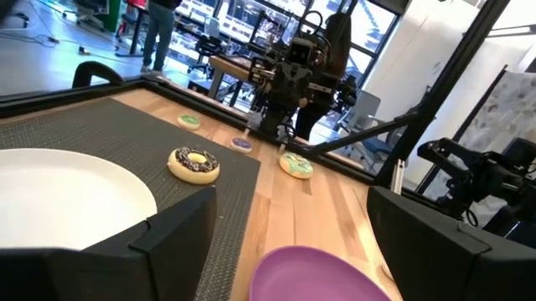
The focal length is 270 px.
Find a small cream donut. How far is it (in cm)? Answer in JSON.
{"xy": [193, 164], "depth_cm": 41.7}
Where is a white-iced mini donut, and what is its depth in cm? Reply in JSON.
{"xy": [188, 121], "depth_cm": 62.7}
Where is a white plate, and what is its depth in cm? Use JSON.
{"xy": [75, 199], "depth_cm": 28.9}
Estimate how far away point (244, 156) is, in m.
0.599
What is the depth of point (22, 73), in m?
2.193
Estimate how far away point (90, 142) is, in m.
0.403
